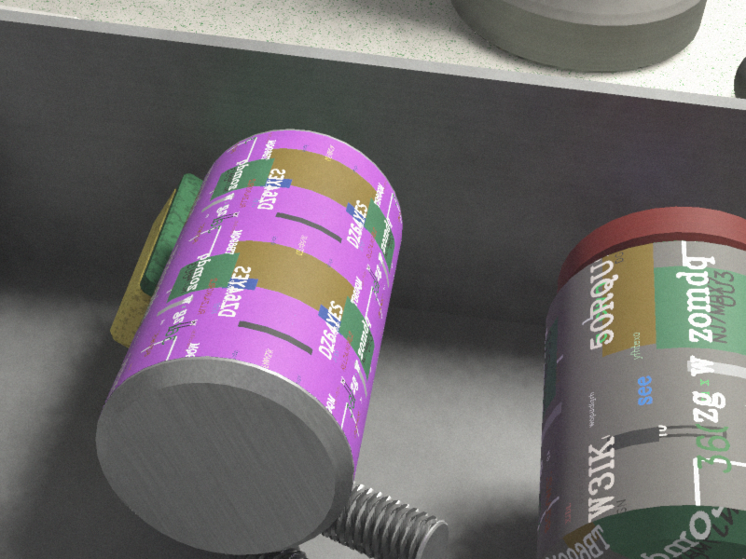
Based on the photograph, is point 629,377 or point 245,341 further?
point 629,377

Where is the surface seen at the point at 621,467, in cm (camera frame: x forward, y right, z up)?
(35.0, 6.5, -4.9)

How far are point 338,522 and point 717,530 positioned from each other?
0.402 feet

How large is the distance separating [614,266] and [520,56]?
31.6 cm

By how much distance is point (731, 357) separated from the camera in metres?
0.37

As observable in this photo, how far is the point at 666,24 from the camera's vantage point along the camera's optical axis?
26.89 inches

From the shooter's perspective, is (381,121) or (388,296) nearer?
(388,296)

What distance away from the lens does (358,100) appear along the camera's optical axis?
0.49 meters

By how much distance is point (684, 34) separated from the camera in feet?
2.30

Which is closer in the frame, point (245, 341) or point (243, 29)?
point (245, 341)

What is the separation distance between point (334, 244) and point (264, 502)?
7.5 centimetres

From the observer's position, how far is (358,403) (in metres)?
0.34

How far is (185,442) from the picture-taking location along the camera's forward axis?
13.02 inches

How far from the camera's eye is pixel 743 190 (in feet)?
1.62

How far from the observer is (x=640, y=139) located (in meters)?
0.48

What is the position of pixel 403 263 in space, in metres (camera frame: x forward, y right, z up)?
(0.537, 0.012, 0.007)

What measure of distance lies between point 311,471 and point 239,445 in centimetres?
1.9
